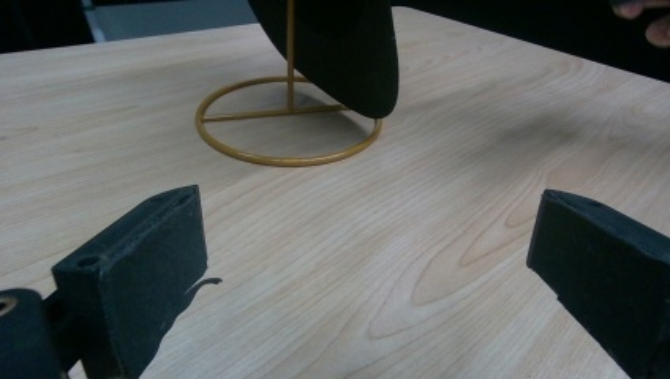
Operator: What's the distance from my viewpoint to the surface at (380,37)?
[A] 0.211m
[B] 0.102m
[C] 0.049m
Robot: A
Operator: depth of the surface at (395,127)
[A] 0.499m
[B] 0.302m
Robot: B
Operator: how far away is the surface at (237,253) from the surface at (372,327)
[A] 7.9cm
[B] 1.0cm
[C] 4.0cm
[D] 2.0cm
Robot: A
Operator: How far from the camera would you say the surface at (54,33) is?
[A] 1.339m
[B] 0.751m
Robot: A
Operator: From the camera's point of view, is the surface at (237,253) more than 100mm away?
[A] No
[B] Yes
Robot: B
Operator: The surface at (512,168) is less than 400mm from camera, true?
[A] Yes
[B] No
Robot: A
